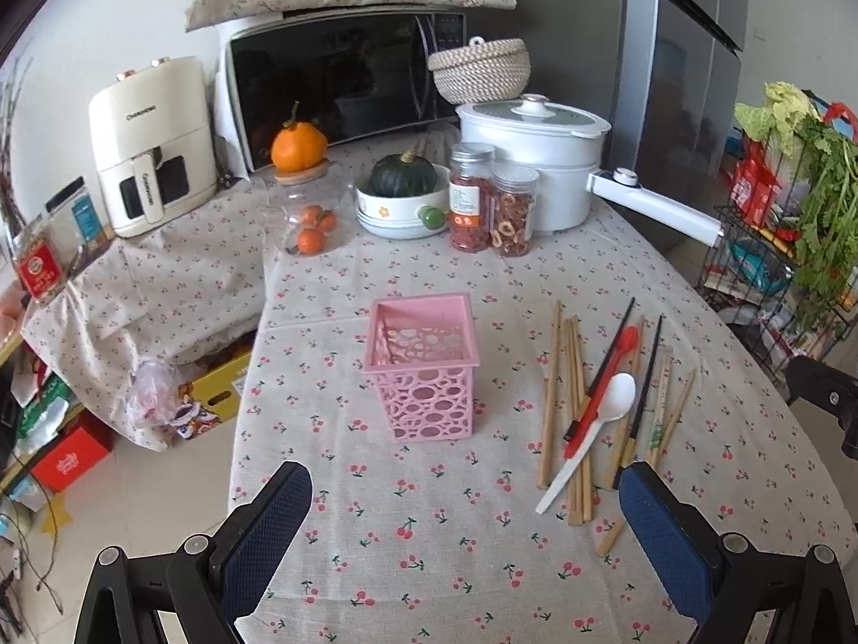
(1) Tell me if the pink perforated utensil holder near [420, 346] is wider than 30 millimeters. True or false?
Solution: True.
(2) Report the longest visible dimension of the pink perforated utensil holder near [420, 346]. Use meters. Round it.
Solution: 0.12 meters.
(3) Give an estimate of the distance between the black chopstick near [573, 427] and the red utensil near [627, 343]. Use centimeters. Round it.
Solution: 14 centimeters.
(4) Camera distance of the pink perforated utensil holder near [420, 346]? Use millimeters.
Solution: 317 millimeters.
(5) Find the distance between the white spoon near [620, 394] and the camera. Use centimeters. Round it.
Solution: 33 centimeters.
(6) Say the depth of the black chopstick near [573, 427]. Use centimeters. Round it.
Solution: 30 centimeters.
